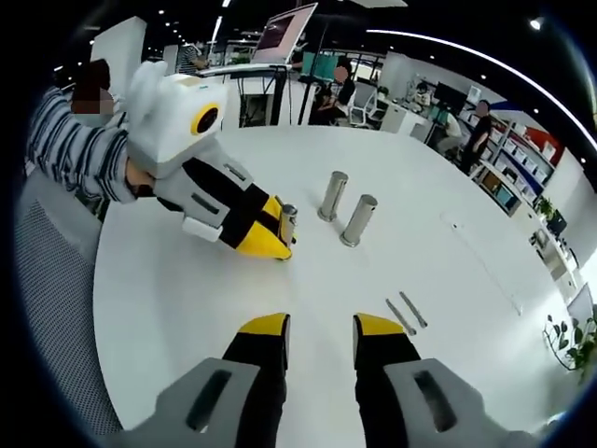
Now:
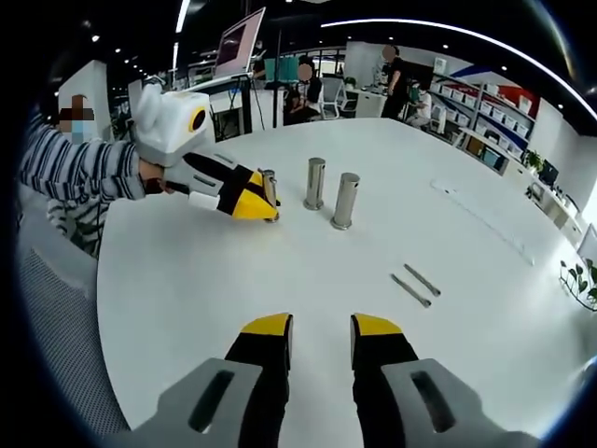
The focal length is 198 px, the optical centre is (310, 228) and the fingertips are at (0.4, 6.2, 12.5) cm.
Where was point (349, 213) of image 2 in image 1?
[360, 232]
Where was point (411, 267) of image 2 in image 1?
[406, 295]
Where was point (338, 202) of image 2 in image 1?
[352, 220]
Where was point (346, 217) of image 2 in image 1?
[356, 236]
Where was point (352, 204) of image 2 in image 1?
[364, 225]
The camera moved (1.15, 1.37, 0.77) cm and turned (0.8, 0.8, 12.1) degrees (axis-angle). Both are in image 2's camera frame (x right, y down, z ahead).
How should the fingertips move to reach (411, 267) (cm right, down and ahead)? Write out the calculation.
Match in image 1: (406, 295)
Lens distortion: too large to triangulate
Estimated depth ≈ 19.3 cm
Right of the camera ≈ 11.0 cm
Down from the camera ≈ 4.3 cm
Offset = (right, down, depth) - fingertips = (11.0, 4.3, 19.3) - (0.4, 6.2, 12.5) = (10.6, -1.9, 6.8) cm
Between the fingers? no
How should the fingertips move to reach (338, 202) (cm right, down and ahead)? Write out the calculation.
Match in image 1: (352, 220)
Lens distortion: too large to triangulate
Estimated depth ≈ 21.4 cm
Right of the camera = (x - centre x) × depth / focal length = (338 - 310) × 21.4 / 198 = 3.0 cm
Down from the camera = (y - centre y) × depth / focal length = (202 - 228) × 21.4 / 198 = -2.8 cm
Offset = (right, down, depth) - fingertips = (3.0, -2.8, 21.4) - (0.4, 6.2, 12.5) = (2.6, -9.0, 8.9) cm
Between the fingers? no
